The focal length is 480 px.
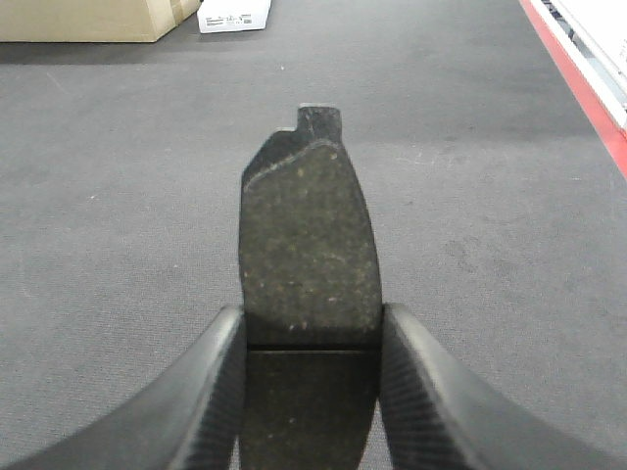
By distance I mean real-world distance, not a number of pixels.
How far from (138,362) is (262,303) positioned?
0.31m

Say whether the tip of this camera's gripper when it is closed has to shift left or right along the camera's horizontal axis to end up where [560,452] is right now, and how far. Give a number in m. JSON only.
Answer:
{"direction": "right", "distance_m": 0.031}

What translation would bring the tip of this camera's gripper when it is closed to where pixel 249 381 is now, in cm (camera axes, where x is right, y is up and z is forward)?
(-1.6, -1.1, 0.2)

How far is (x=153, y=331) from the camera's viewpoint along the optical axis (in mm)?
414

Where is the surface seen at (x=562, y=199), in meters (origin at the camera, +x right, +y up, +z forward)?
(0.259, 0.021, 0.510)

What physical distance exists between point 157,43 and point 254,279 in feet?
3.29

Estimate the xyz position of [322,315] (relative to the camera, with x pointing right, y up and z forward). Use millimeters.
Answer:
(2, -24, 120)

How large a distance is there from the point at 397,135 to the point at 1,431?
51.5 centimetres

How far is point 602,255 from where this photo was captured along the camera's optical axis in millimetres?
443

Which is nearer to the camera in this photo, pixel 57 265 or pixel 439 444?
pixel 439 444

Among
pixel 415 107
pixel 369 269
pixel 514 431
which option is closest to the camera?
pixel 514 431

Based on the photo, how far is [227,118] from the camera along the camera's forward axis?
0.71 meters

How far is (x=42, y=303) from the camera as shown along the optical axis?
45.0 centimetres

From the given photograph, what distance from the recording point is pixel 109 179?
607mm

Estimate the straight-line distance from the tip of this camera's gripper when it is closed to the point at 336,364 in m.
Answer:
0.009

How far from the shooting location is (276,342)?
0.394 feet

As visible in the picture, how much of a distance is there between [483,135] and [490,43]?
32.7 centimetres

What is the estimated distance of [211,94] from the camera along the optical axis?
0.79 metres

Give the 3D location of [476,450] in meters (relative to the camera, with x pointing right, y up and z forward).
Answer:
(0.021, -0.029, 0.062)

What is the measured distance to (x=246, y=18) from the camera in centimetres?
100.7

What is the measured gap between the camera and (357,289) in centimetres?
11.9

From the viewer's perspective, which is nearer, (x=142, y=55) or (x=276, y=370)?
(x=276, y=370)

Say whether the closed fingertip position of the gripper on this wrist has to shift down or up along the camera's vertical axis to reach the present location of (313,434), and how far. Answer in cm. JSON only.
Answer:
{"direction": "down", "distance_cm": 2.6}

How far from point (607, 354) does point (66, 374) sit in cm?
41.5

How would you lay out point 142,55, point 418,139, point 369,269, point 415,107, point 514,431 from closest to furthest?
point 514,431
point 369,269
point 418,139
point 415,107
point 142,55

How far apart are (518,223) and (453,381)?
1.449ft

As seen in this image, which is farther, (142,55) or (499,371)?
(142,55)
